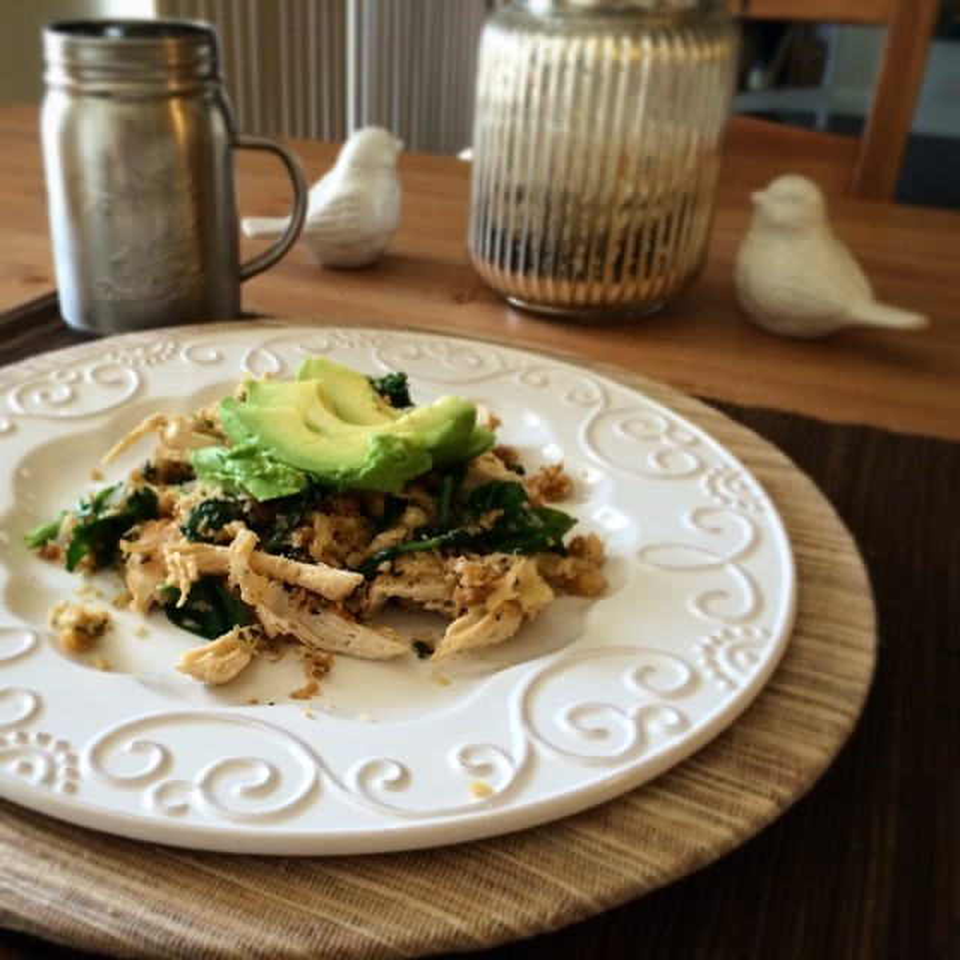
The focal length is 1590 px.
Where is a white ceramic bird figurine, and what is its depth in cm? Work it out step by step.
Pixel: (804, 269)
Edge pixels: (753, 194), (890, 329)
Apparent span = sqrt((890 - 753)**2 + (329 - 194)**2) = 192 px
Real span ~ 9.0 cm
Depth = focal length * real span / apparent span = 1590 * 9.0 / 192 = 74.5 cm
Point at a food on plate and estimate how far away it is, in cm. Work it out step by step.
Pixel: (329, 524)
Edge pixels: (32, 533), (599, 542)
Apparent span = sqrt((599 - 32)**2 + (542 - 533)**2) = 567 px
Real span ~ 19.1 cm
Depth = focal length * real span / apparent span = 1590 * 19.1 / 567 = 53.6 cm
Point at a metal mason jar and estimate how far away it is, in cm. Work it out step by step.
Pixel: (146, 176)
Edge pixels: (122, 20), (170, 323)
Apparent span = sqrt((170 - 122)**2 + (323 - 20)**2) = 307 px
Real span ~ 13.1 cm
Depth = focal length * real span / apparent span = 1590 * 13.1 / 307 = 67.8 cm
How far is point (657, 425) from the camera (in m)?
0.614
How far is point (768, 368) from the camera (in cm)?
73.7
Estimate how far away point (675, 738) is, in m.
0.454
